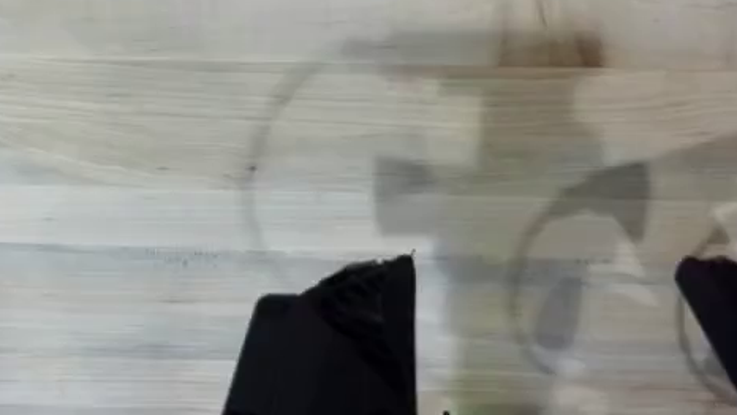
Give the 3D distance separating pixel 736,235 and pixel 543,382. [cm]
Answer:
My estimate is 18.0 centimetres.
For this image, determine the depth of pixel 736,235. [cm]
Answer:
Roughly 39.9 centimetres from the viewpoint.
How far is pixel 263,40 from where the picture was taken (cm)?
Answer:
41.9 centimetres or so.
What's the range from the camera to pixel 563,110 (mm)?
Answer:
About 399 millimetres.
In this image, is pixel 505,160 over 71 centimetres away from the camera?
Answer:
no
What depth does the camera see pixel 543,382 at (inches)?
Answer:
Close to 17.2 inches.
